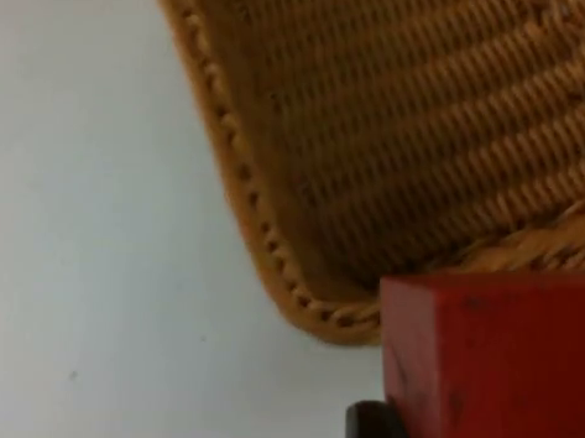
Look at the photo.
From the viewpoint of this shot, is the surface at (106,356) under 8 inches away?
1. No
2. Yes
1.
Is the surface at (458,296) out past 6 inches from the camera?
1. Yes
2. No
2.
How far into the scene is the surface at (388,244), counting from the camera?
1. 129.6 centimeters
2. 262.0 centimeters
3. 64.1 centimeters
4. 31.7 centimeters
4.
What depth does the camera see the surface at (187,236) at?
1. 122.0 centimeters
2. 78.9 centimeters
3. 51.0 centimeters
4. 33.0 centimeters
4.
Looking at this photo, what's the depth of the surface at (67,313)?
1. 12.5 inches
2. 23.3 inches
1.
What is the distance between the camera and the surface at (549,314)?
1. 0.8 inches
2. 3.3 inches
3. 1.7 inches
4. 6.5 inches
2.
